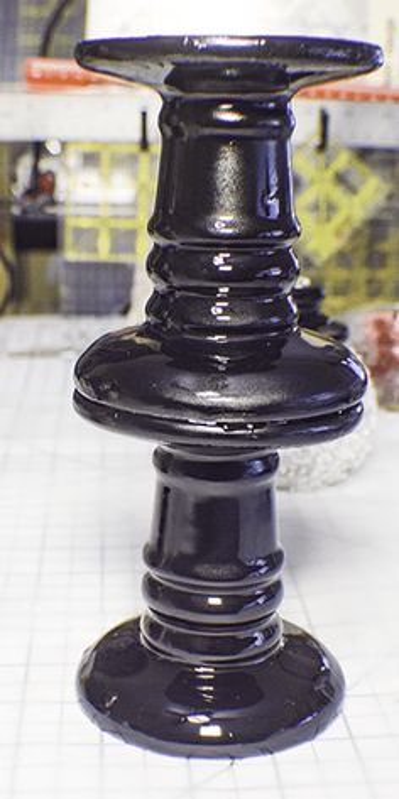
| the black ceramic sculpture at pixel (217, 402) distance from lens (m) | 0.729 |
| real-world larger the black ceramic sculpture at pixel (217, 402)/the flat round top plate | black ceramic sculpture |
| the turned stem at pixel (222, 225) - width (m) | 0.060 |
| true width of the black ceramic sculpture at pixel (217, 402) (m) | 0.118 |
